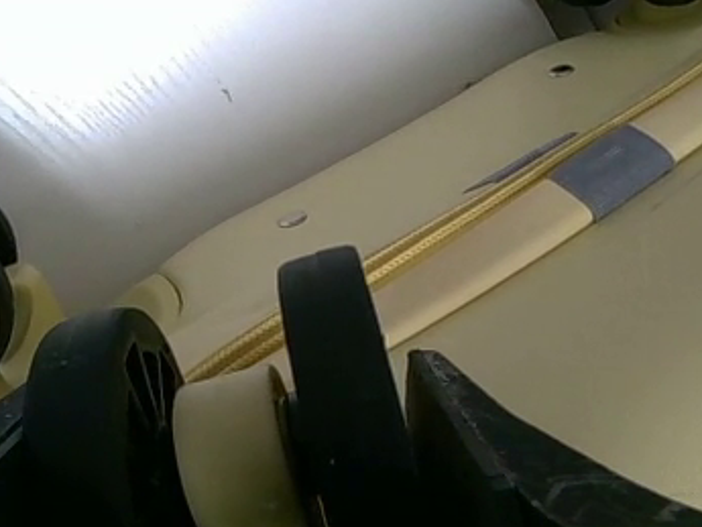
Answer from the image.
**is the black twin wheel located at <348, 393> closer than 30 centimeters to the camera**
yes

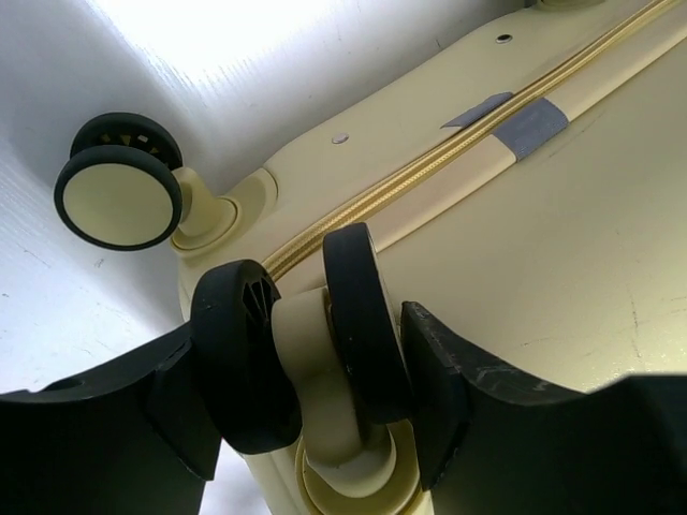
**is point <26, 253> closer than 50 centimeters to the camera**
yes

